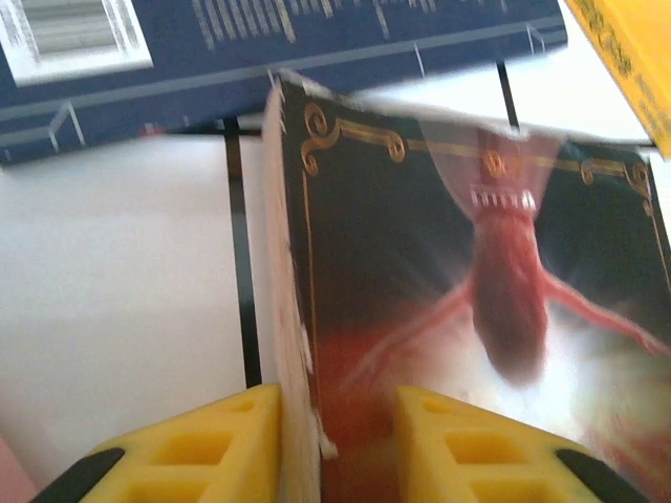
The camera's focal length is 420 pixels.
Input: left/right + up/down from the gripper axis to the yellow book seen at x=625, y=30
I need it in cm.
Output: To line the gripper up with the yellow book seen at x=625, y=30 in its own frame, it should move 11.2 centimetres to the right and 7.9 centimetres up.
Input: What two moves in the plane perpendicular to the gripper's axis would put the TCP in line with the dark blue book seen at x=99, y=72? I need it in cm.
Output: Shift 5.7 centimetres to the left and 6.8 centimetres up.
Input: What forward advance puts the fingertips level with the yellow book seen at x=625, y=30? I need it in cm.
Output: 11.5 centimetres forward.
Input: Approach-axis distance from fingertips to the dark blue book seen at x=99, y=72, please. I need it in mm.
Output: Close to 36 millimetres.
